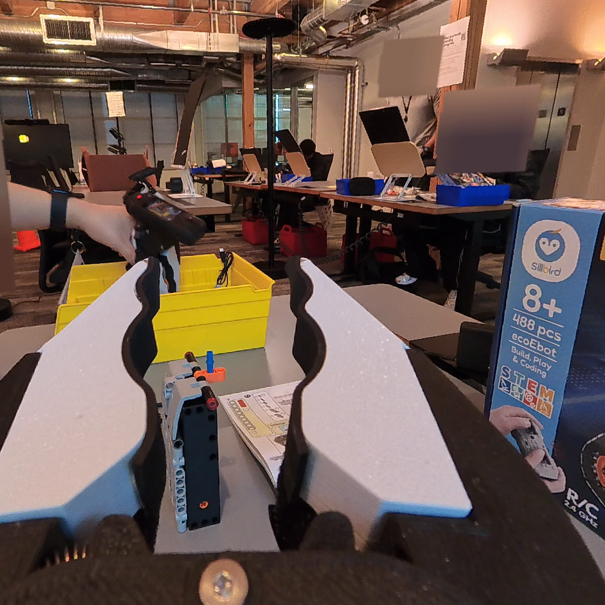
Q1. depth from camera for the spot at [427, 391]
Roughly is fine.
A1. approx. 3 in

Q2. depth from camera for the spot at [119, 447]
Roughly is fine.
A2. approx. 3 in

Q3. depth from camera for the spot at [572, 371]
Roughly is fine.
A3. approx. 13 in

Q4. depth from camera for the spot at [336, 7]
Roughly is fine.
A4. approx. 199 in

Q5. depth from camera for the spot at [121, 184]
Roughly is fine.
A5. approx. 103 in

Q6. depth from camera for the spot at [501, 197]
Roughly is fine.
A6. approx. 94 in

